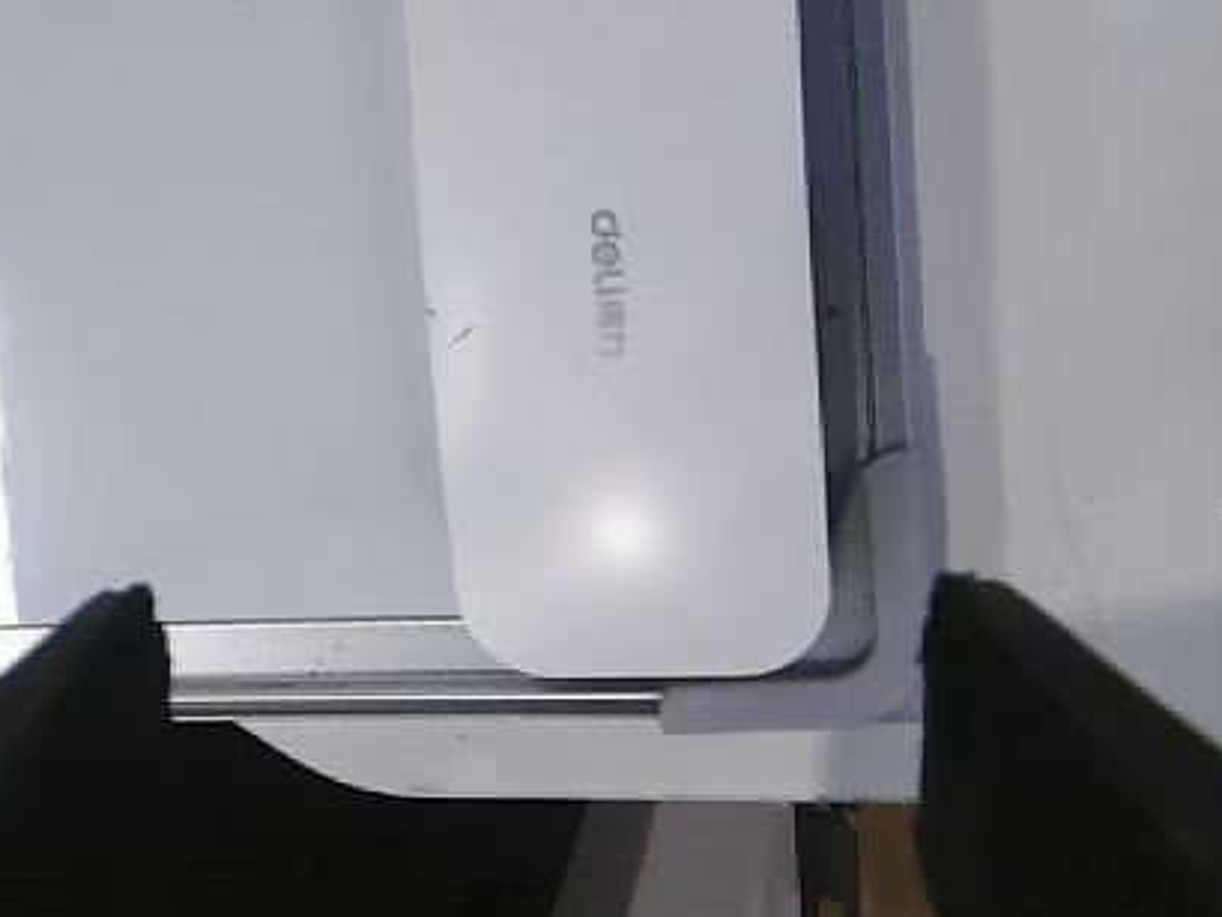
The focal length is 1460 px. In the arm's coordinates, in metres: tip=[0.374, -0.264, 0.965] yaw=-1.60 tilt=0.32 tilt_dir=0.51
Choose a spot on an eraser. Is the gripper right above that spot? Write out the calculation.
Eraser: at (616, 249)
Where the gripper would land: (637, 429)
Offset right in the picture ≈ -0.004 m
Offset up in the picture ≈ 0.028 m
Picture right, in the arm's axes = (cos(yaw), sin(yaw)) = (cos(-1.60), sin(-1.60)) = (-0.029, -1.000)
Picture up, in the arm's axes = (-sin(yaw), cos(yaw)) = (1.000, -0.029)
Move = offset right × picture right + offset up × picture up = -0.004 × (-0.029, -1.000) + 0.028 × (1.000, -0.029) = (0.028, 0.003) m
Goal = tip + move = (0.374, -0.264) + (0.028, 0.003) = (0.402, -0.261) m
Length of the move = √(0.028² + 0.003²) = 0.028 m
Lined up (within 0.02 m)? 0.028 ≥ 0.02, so no
